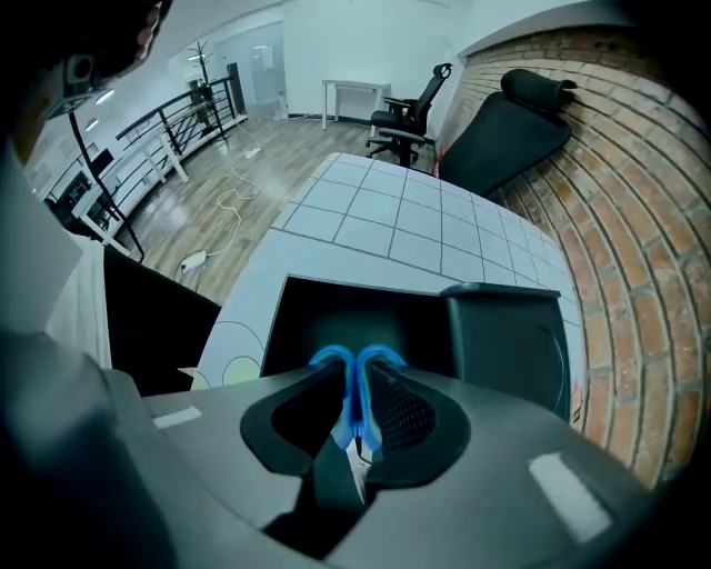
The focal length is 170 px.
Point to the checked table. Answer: [378, 212]
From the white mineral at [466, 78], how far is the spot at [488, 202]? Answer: There isn't a white mineral in this view.
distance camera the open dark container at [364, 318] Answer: I'd estimate 15.6 cm.
